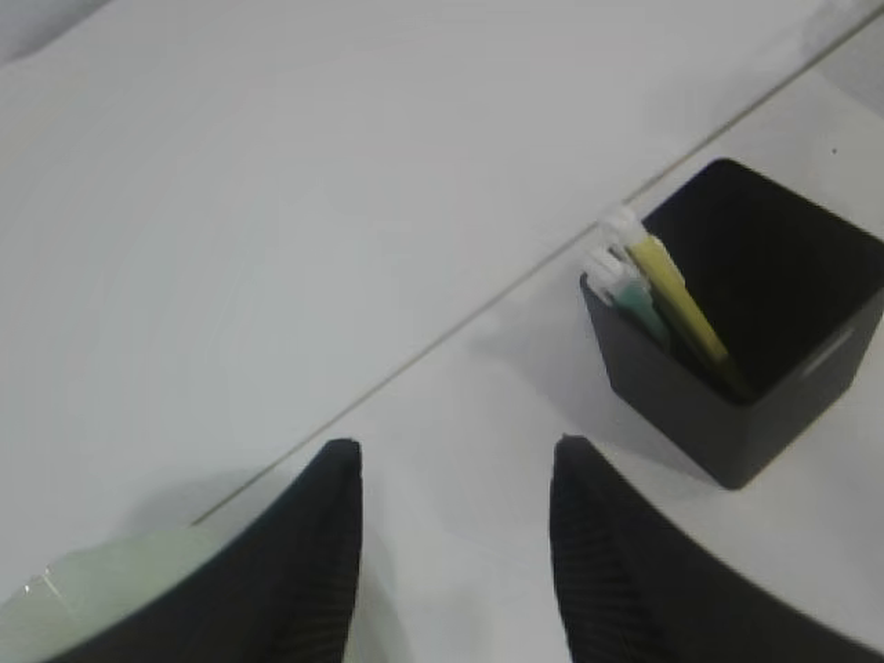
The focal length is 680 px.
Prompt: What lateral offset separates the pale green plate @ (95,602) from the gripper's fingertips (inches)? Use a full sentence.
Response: For the fingers to line up with the pale green plate @ (95,602), the hand should shift 6in left.

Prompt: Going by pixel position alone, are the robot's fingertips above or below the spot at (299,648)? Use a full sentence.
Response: The robot's fingertips appear above the spot at (299,648) in the 2D image.

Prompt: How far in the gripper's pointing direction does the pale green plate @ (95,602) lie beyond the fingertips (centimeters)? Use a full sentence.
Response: The approach depth from the fingertips to the pale green plate @ (95,602) is about 14cm.

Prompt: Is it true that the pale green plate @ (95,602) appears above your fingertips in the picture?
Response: No.

